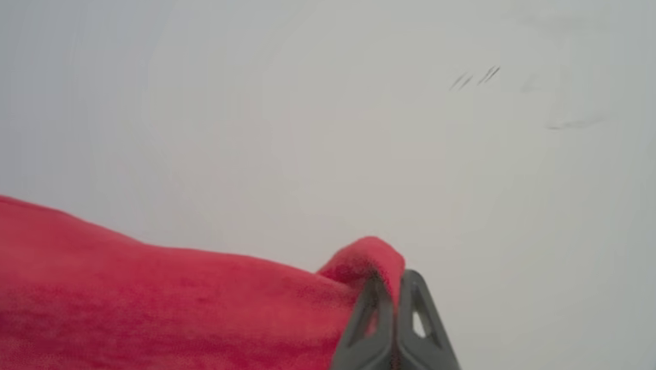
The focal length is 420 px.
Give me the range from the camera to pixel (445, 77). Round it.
39 cm.
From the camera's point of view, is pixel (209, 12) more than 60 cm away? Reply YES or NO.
NO.
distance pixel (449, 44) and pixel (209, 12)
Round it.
22 cm.
